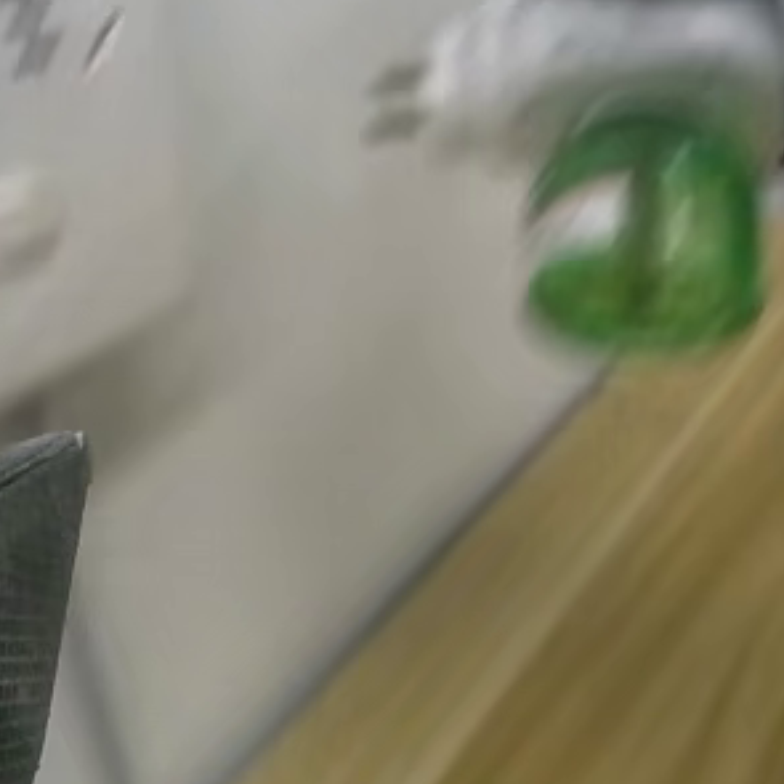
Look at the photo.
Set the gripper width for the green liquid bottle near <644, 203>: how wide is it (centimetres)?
3.9cm

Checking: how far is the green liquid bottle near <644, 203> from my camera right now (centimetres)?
17.8cm

